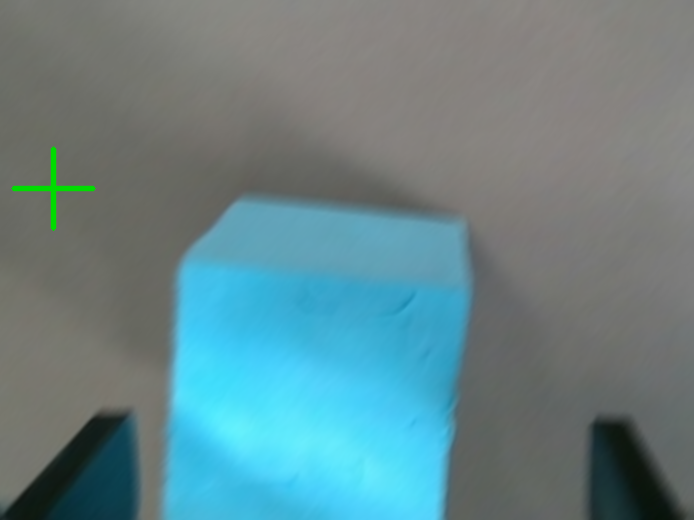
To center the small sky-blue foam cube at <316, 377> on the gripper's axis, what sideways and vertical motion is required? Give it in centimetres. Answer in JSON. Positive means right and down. {"right_cm": -1.1, "down_cm": -1.4}
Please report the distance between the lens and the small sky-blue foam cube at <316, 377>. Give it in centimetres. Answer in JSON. {"result_cm": 15.8}
